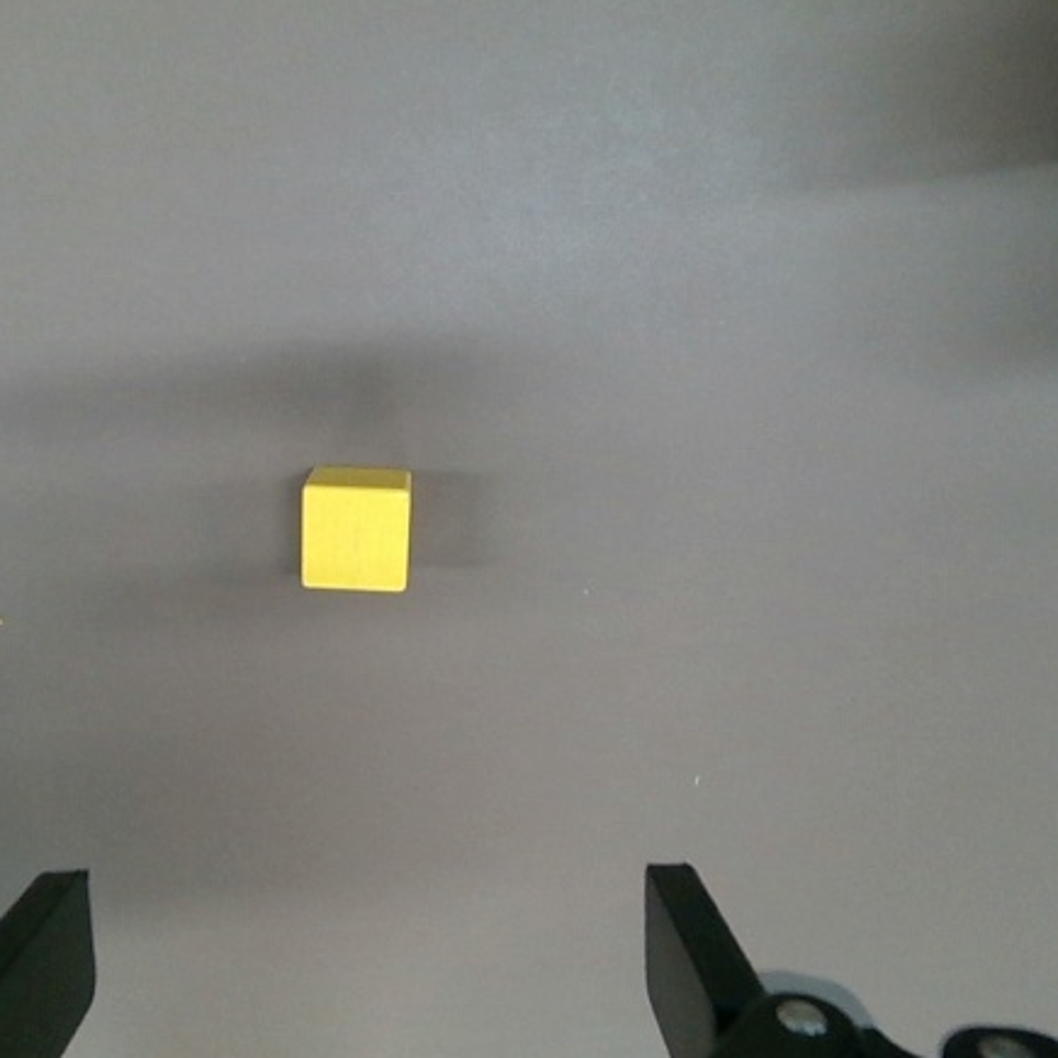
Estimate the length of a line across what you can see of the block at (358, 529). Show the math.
Physical size ≈ 5.2 cm
Endpoints: (300, 529), (412, 529)
Size in the image = 412 - 300 = 112 px
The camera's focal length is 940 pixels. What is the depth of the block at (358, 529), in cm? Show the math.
Distance = focal length × physical size / size in the image = 940 × 5.2 / 112 = 43.6 cm
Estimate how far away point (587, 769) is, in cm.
52.1
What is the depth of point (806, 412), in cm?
46.8
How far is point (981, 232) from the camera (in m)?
0.445
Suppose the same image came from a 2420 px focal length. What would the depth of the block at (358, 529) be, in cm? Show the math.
Distance = focal length × physical size / size in the image = 2420 × 5.2 / 112 = 112.4 cm
